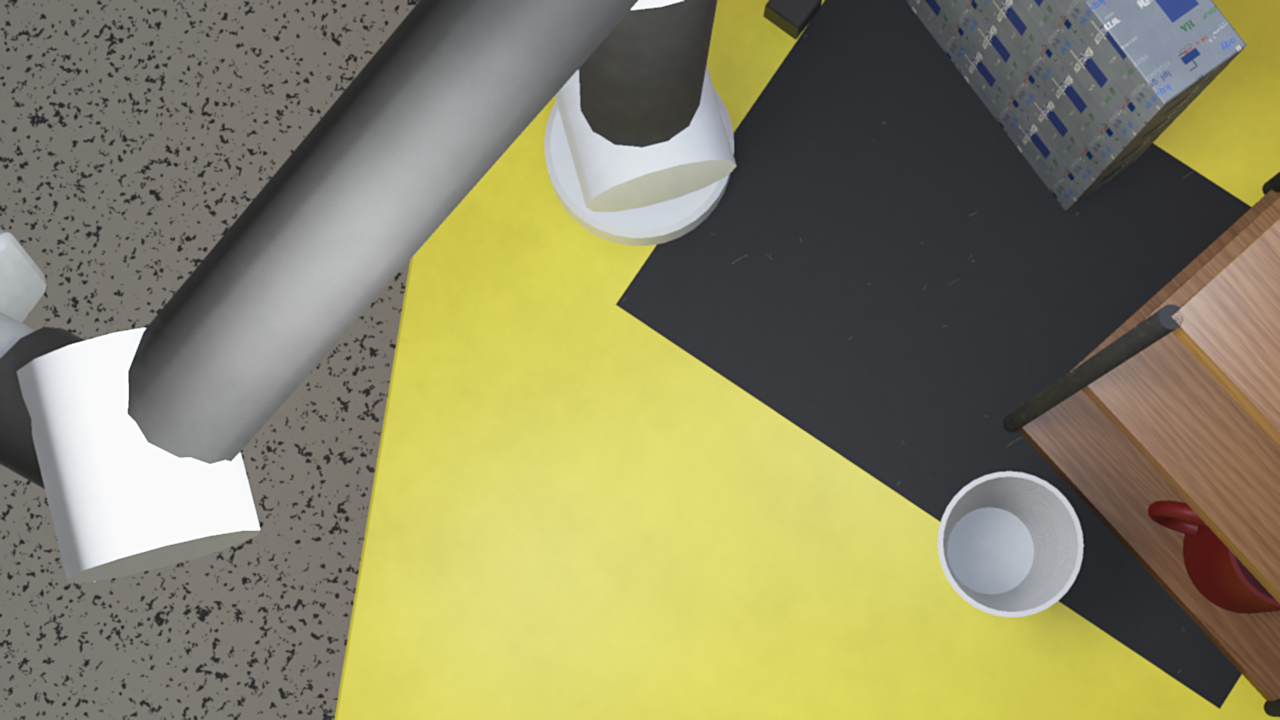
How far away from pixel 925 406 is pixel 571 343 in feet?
0.76

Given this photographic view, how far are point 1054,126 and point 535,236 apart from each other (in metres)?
0.34

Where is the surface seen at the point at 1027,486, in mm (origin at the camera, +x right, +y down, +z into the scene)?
(237, 77, 1342)

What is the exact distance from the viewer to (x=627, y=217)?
4.589 ft

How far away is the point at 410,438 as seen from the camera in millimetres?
1415

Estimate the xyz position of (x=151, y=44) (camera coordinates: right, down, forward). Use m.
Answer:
(-0.502, -0.324, 2.260)

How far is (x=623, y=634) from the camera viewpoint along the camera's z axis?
1.40m

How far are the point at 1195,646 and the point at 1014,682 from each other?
11.7 cm

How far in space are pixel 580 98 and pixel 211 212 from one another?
1.06 meters

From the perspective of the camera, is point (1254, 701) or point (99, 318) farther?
point (99, 318)

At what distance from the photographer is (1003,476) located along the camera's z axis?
132.9 cm

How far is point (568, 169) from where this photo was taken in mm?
1403

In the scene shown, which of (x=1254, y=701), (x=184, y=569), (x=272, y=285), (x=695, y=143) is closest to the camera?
(x=272, y=285)

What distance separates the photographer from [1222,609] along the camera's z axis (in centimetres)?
138.1

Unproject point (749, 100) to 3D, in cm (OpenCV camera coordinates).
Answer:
(7.2, -17.1, 144.5)

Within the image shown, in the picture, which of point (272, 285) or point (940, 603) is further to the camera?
point (940, 603)

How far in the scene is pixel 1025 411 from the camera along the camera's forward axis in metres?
1.33

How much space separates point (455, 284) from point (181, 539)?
46.1 cm

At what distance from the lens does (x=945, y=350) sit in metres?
1.42

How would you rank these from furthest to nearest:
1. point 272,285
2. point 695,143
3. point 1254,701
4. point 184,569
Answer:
point 184,569, point 1254,701, point 695,143, point 272,285

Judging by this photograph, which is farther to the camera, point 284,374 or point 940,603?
point 940,603

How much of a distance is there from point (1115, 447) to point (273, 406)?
2.000 feet

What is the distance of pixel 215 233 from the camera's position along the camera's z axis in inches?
87.88
